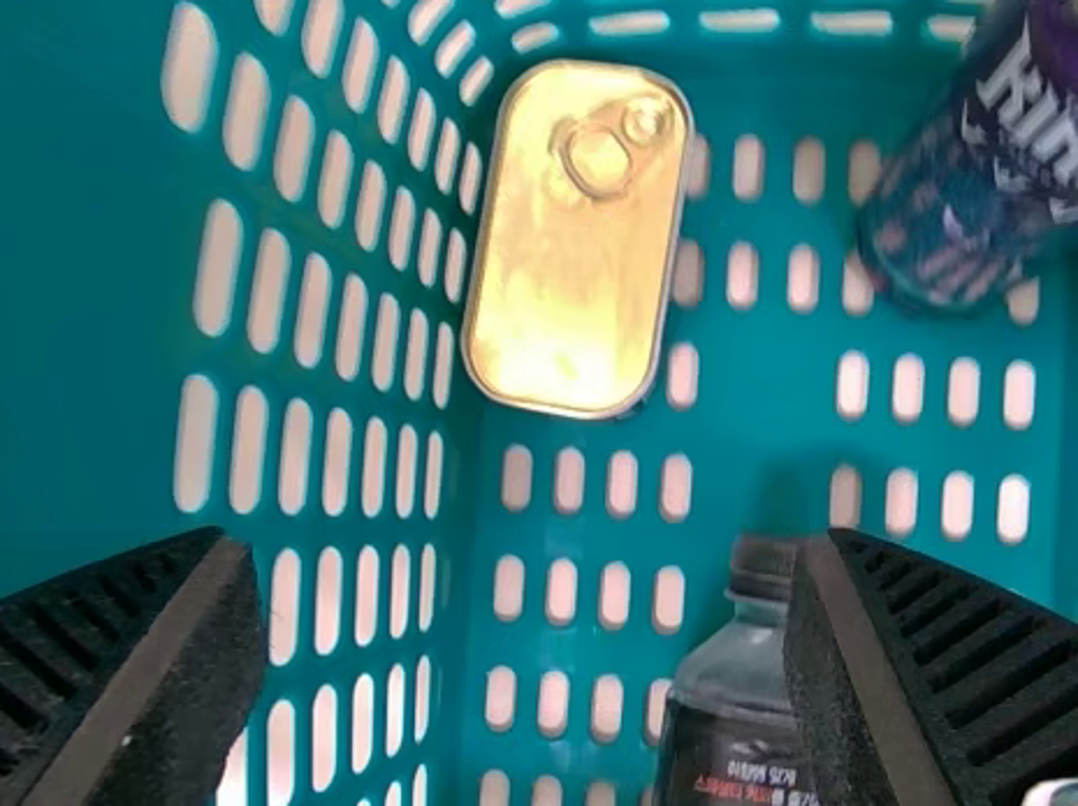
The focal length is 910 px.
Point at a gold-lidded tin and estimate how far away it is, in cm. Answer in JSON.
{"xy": [569, 295], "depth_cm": 26.0}
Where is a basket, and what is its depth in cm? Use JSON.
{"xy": [172, 214], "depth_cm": 15.9}
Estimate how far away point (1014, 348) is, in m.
0.296
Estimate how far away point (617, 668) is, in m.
0.305
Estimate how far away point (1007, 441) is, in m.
0.295
